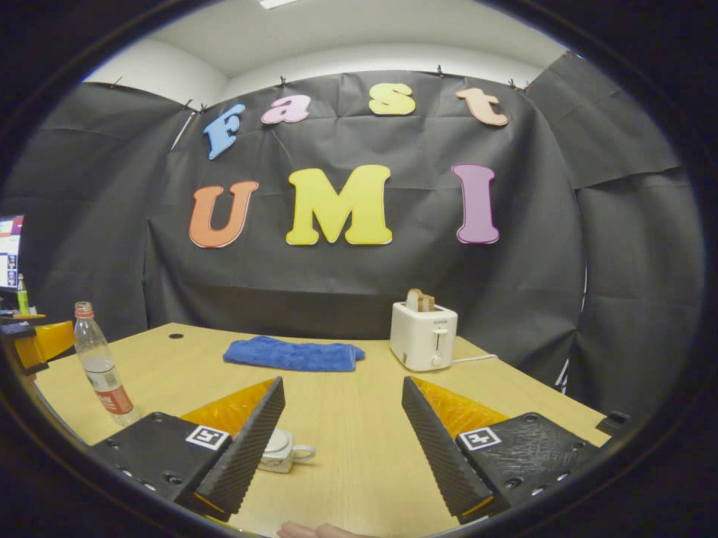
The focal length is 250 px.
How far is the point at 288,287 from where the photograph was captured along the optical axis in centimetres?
77.8

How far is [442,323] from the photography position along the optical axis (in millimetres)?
515

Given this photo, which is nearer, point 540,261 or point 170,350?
point 170,350

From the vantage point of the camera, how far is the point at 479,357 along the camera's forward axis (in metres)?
0.597

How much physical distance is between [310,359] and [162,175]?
113.2 cm

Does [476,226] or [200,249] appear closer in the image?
[476,226]

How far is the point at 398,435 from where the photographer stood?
290 millimetres

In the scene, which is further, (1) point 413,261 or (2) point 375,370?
(1) point 413,261

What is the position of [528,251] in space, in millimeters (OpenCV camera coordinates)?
(555, -80, 669)

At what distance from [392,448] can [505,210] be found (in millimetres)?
783

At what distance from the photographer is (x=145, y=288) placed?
2.490 ft

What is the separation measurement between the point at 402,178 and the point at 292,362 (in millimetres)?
696

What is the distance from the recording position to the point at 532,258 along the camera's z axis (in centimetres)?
66.7

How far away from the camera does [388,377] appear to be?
1.668ft

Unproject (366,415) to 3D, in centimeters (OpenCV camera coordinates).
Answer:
(1.9, 28.1, 35.3)

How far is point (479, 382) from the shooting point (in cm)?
45.2

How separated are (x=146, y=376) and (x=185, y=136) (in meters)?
1.260
